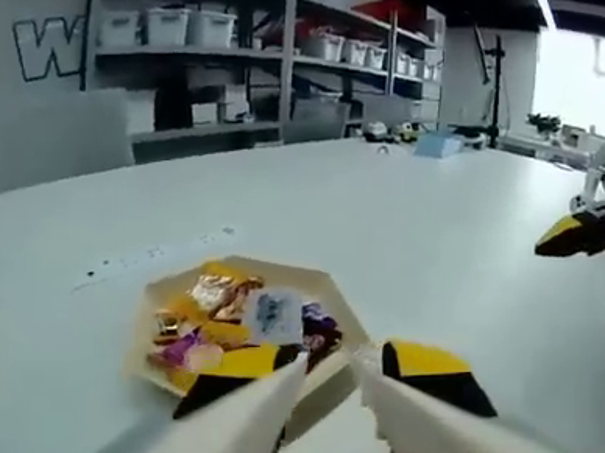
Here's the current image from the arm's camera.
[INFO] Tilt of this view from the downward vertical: 66 degrees
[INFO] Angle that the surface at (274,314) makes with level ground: 10 degrees
